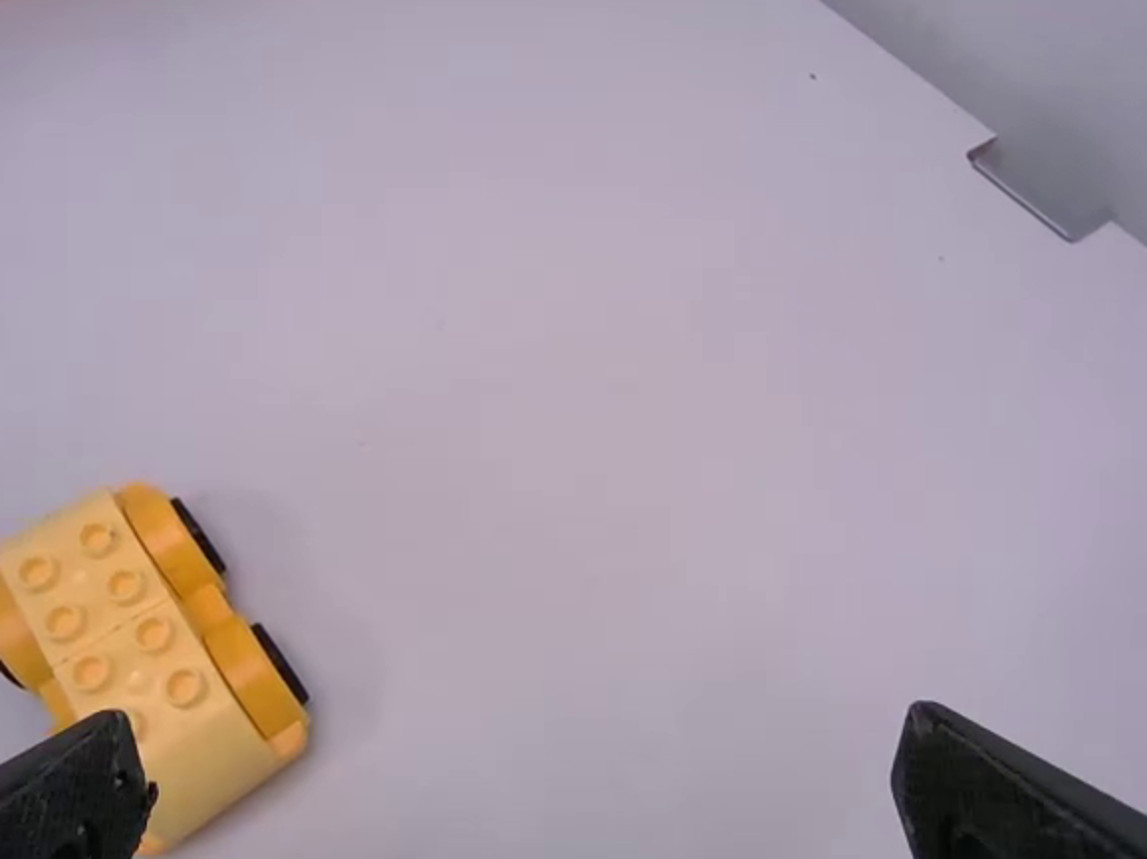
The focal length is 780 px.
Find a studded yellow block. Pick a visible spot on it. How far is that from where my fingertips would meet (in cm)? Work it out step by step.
Where the fingertips would meet: pixel (520, 752), depth ≈ 9.5 cm
Studded yellow block: pixel (104, 612), depth ≈ 19.2 cm
Ahead = object depth - fingertip depth = 19.2 - 9.5 = 9.7 cm
Right of the fingertips ≈ -10.3 cm
Down from the fingertips ≈ 0.1 cm
Distance = sqrt(ahead^2 + right^2 + down^2) = sqrt(9.7^2 + (-10.3)^2 + 0.1^2) = 14.1 cm
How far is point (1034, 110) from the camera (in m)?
0.380
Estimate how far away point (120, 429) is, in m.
0.260
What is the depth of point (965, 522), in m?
0.271
